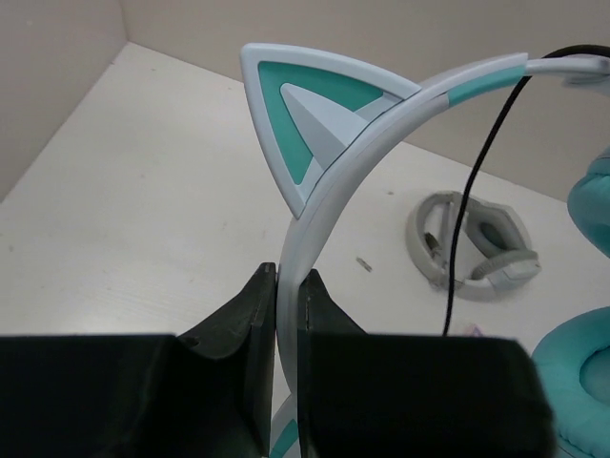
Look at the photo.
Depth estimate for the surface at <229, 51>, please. 69.3 cm
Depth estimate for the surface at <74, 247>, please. 51.9 cm
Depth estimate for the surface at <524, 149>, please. 73.3 cm
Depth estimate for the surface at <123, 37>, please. 70.6 cm
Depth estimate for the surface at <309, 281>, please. 12.6 cm
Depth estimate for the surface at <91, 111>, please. 62.8 cm
